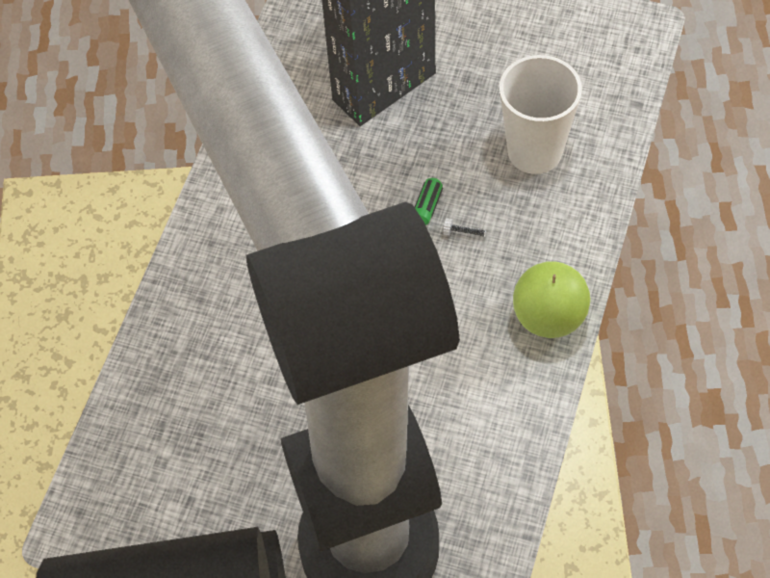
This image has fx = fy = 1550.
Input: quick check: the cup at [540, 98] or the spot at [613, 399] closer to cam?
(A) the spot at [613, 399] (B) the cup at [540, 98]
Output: B
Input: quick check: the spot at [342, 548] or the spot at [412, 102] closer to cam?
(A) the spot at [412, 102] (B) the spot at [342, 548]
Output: B
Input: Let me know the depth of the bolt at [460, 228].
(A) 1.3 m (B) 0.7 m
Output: A
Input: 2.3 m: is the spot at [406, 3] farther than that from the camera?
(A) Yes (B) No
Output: B
